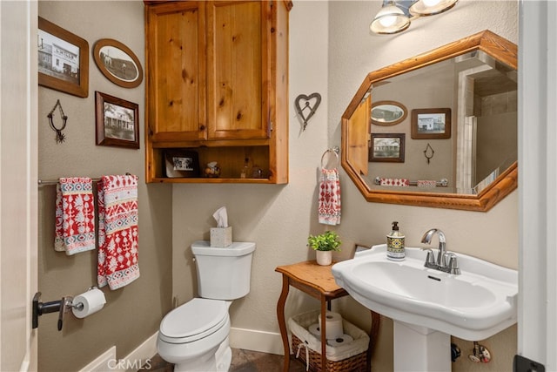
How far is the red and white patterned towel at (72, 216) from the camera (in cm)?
135.9
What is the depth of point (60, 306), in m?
0.656
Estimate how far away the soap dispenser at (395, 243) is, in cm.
143.8
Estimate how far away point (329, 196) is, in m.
1.826
